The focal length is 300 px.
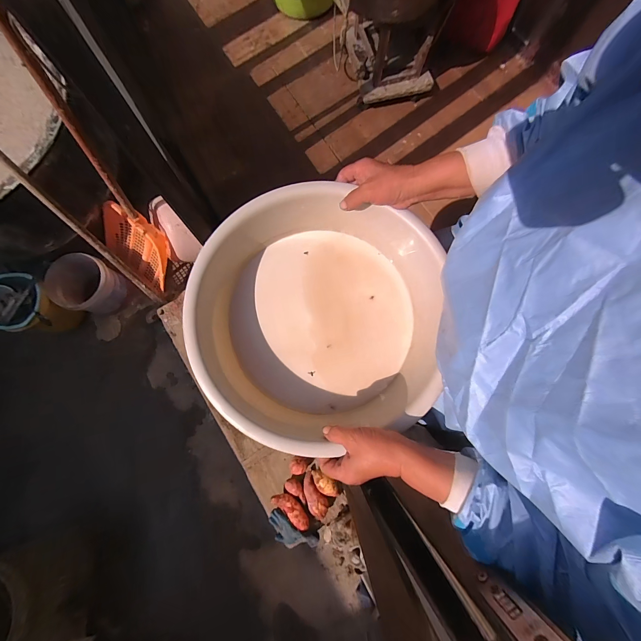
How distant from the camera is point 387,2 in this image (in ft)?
3.585

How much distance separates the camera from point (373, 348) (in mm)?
476

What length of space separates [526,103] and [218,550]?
2636 mm

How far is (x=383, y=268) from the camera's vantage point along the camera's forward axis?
1.608 ft

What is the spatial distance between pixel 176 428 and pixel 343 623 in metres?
1.119

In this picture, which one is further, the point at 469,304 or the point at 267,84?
the point at 267,84

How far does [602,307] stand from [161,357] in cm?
165.2

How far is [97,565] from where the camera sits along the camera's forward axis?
4.222 feet

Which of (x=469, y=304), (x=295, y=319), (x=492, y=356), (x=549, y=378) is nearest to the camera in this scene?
(x=549, y=378)

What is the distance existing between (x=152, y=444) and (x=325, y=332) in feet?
4.654

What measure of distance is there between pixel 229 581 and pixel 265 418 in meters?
1.388

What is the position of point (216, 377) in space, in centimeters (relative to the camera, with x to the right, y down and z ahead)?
(-14.4, 7.9, 41.4)

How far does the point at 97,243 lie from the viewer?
1.202 m

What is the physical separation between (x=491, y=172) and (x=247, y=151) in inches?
52.29

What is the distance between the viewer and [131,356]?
1.600 meters

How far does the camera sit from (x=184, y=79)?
1365 mm

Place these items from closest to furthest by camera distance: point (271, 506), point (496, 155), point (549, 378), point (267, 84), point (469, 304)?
point (549, 378), point (469, 304), point (496, 155), point (271, 506), point (267, 84)

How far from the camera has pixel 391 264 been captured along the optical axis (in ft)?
1.603

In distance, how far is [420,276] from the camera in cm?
44.9

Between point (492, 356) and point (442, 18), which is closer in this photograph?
point (492, 356)

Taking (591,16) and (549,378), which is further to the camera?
(591,16)

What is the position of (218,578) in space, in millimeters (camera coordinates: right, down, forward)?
(-441, 1121, 1299)

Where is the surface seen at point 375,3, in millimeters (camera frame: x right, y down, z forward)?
(202, -1166, 1101)
